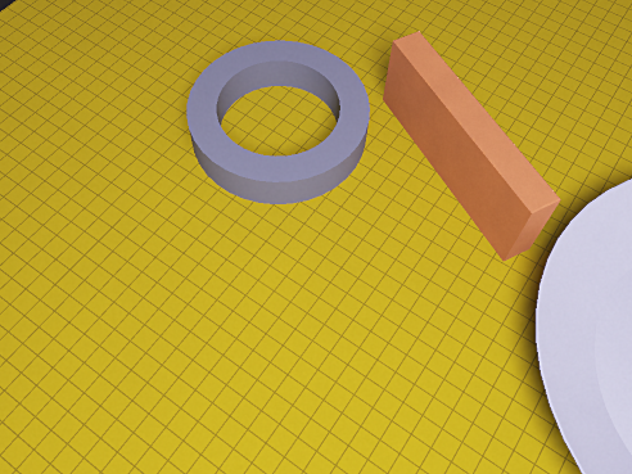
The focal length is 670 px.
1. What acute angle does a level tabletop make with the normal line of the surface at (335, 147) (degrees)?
90
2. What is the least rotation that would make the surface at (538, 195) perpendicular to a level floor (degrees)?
90
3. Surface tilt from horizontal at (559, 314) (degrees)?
34
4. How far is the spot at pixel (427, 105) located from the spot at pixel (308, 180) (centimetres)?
8
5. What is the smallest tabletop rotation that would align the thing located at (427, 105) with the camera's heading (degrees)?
31
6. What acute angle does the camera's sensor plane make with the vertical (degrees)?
61
